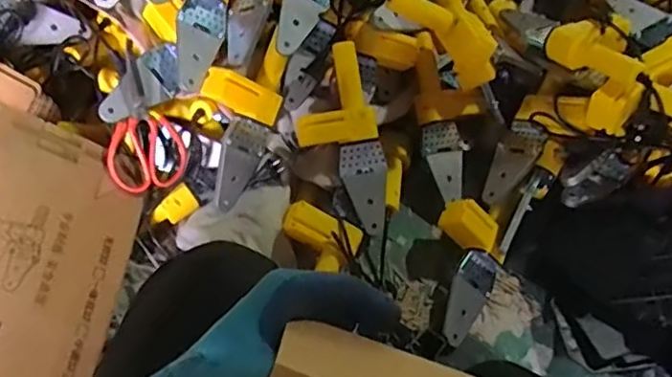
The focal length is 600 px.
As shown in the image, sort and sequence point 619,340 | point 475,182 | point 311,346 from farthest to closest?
1. point 475,182
2. point 619,340
3. point 311,346

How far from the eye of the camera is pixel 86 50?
2.867ft

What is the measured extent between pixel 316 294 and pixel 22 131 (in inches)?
25.11

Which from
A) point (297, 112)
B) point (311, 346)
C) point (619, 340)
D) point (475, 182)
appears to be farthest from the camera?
point (475, 182)

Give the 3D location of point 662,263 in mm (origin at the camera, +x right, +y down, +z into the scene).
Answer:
(447, 103, 817)

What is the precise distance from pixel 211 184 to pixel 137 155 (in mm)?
112

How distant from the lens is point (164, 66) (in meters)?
0.848

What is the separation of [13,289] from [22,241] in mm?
56

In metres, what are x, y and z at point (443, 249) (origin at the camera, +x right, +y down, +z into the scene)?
(0.166, 0.094, 0.920)

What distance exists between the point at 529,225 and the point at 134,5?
66.9 cm

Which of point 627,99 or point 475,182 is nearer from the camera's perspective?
point 627,99

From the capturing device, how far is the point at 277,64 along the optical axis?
864 millimetres

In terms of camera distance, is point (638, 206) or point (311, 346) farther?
point (638, 206)

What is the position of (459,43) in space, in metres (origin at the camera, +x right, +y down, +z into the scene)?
(0.175, -0.205, 0.842)

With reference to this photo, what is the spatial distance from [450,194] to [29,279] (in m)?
0.594

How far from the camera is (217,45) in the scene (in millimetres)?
854

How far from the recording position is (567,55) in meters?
0.868

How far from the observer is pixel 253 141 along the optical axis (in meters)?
0.879

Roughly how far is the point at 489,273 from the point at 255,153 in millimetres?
386

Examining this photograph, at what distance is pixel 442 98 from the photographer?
92.4 cm

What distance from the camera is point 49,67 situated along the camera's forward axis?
2.832ft

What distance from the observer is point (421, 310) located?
2.862ft
